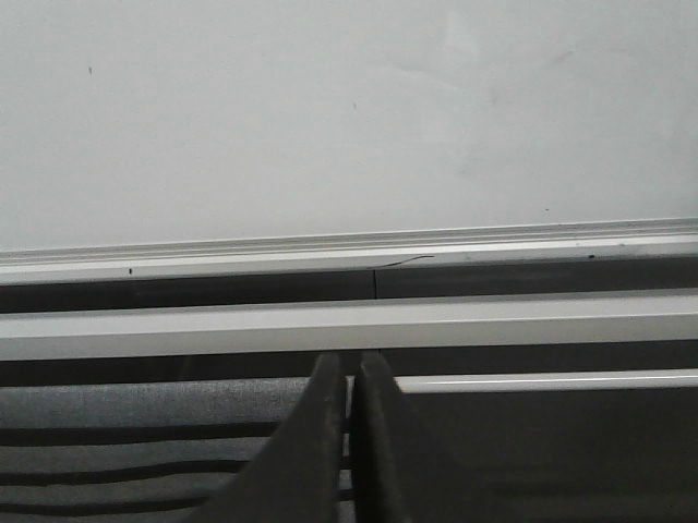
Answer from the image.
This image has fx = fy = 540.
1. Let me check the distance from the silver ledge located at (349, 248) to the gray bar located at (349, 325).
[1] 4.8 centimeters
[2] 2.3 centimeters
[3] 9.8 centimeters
1
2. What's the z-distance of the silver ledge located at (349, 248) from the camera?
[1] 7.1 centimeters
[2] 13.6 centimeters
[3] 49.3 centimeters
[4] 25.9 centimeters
4
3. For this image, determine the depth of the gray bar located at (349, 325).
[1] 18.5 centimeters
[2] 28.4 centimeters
2
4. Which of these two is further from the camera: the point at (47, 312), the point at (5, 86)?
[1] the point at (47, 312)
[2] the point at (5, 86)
1
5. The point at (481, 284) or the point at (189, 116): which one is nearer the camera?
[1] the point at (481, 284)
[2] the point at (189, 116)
2
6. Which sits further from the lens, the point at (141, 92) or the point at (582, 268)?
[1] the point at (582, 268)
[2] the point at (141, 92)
1
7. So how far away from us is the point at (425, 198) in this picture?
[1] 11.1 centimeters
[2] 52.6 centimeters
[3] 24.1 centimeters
3
